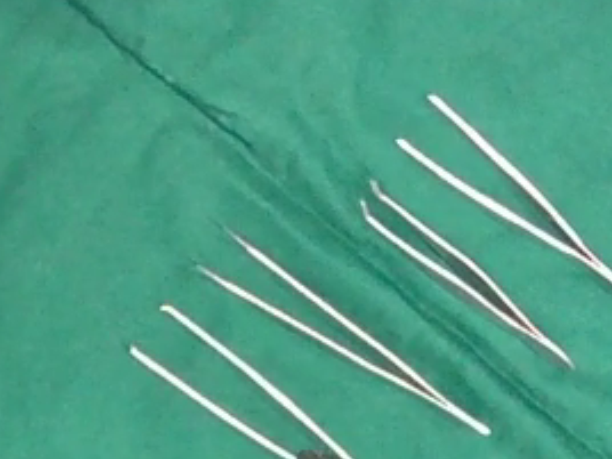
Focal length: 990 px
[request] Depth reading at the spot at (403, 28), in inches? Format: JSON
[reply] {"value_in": 12.3}
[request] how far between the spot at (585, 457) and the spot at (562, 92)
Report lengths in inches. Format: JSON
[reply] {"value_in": 5.0}
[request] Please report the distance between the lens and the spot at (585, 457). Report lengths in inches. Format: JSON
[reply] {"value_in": 14.5}
